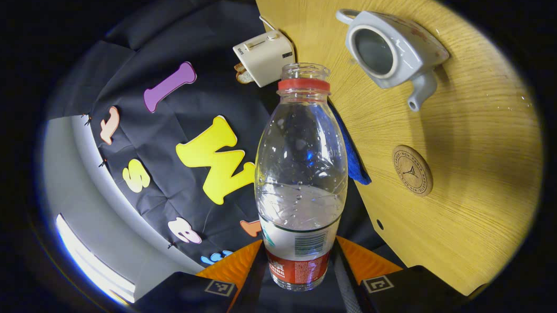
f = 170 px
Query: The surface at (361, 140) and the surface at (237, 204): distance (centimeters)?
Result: 59.7
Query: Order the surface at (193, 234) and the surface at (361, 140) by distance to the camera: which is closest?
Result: surface at (361, 140)
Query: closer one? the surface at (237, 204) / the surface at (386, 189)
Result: surface at (386, 189)
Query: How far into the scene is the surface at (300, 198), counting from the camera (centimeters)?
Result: 8.3
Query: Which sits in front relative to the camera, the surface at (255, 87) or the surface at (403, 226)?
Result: surface at (403, 226)
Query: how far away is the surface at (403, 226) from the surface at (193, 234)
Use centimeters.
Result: 101.5
